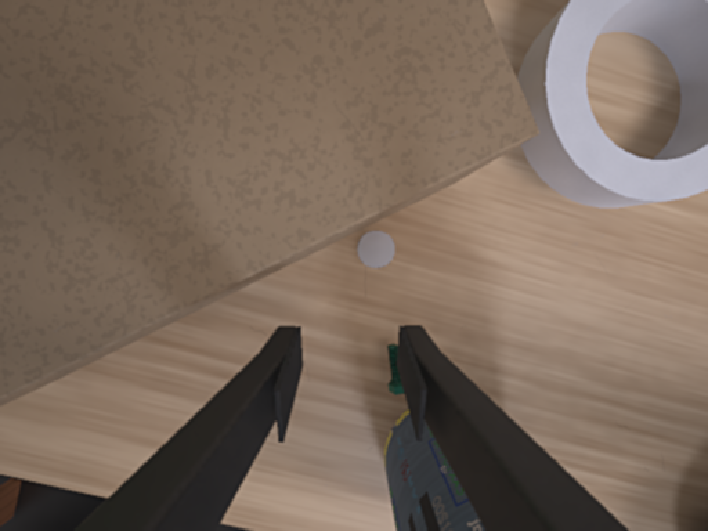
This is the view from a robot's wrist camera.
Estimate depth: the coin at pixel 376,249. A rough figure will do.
approx. 151mm
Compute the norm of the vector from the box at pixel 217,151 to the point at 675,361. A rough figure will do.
approx. 261mm
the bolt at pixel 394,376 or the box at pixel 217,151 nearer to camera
the box
